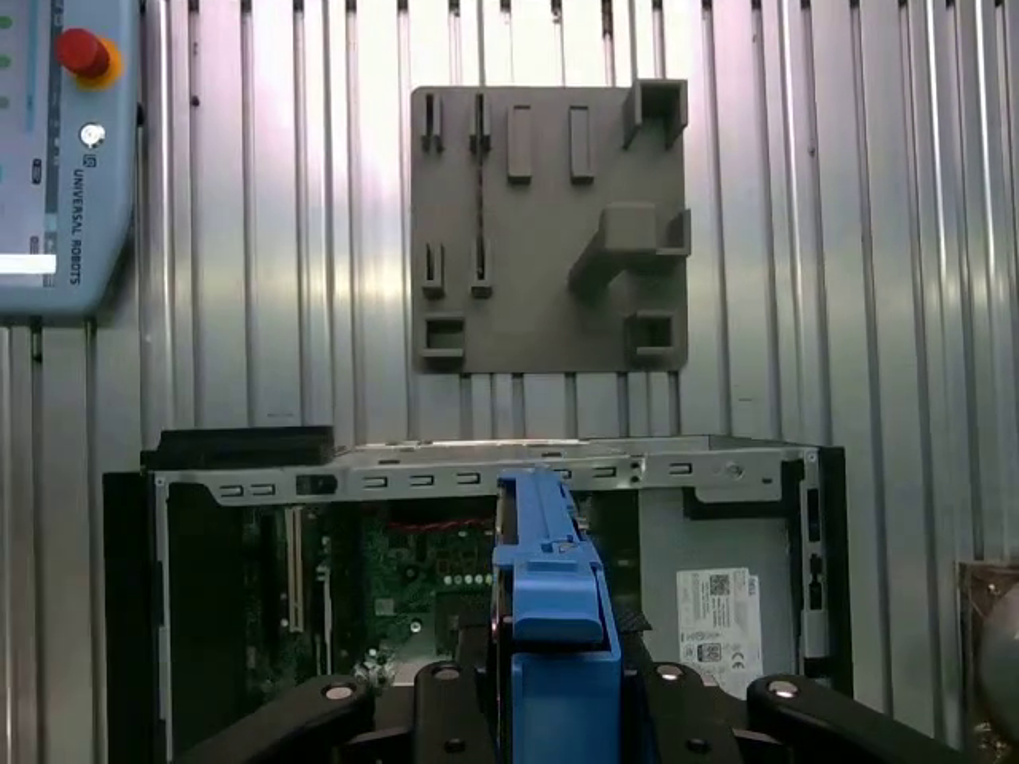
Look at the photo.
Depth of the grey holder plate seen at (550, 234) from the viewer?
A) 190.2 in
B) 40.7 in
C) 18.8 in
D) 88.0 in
C
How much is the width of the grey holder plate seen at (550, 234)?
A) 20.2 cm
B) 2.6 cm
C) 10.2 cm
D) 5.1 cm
A
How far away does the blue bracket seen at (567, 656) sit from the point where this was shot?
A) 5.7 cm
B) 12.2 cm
B
